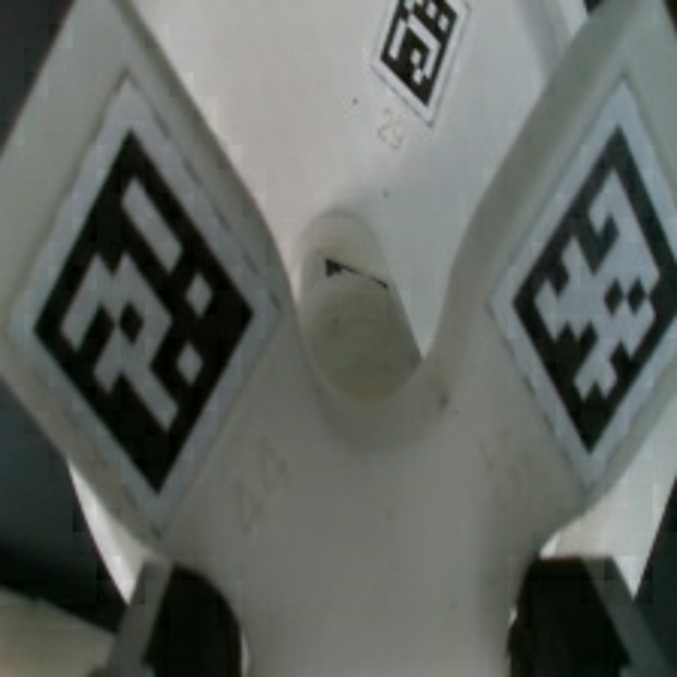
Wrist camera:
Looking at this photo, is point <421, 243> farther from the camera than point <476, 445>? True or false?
True
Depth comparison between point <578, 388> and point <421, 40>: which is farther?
Point <421, 40>
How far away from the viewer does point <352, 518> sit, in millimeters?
~68 mm
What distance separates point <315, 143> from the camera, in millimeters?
~174 mm
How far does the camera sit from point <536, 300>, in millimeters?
~62 mm
